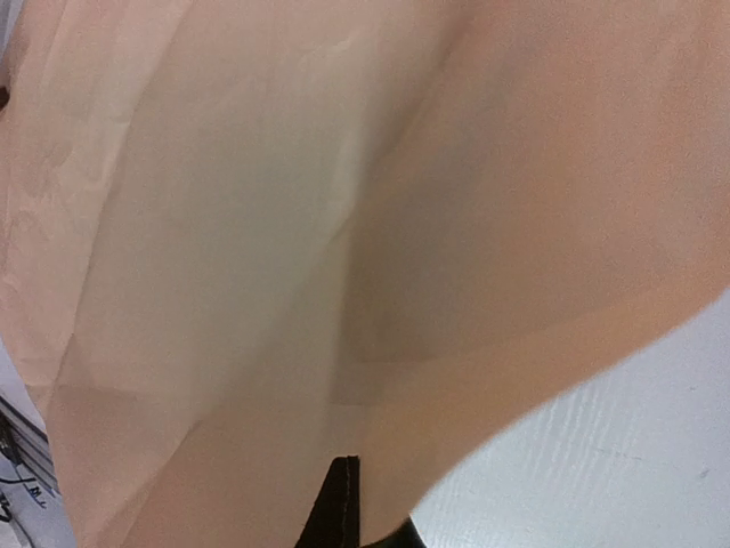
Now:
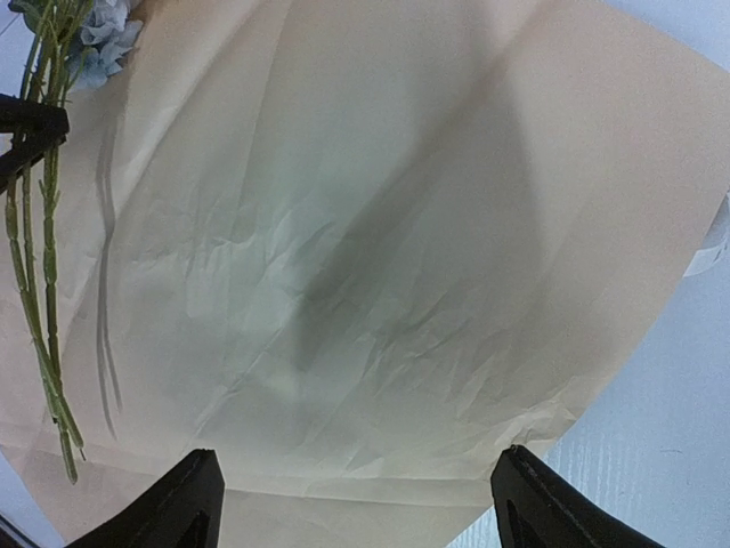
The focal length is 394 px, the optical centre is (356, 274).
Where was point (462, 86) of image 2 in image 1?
out of view
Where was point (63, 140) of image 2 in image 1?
moved
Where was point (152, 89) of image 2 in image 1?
out of view
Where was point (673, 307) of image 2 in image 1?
out of view
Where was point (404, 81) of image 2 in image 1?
out of view
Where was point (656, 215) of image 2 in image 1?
out of view
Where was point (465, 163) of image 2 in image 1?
out of view
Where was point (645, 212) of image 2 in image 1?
out of view
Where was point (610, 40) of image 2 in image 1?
out of view
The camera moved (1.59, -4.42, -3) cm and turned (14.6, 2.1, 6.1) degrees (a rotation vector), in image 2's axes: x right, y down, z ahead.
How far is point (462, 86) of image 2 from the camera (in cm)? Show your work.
Match in image 1: out of view, so can't triangulate
Estimated depth ≈ 16.3 cm
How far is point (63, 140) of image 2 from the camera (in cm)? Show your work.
Match in image 1: it moved, so can't triangulate
Estimated depth ≈ 18.1 cm
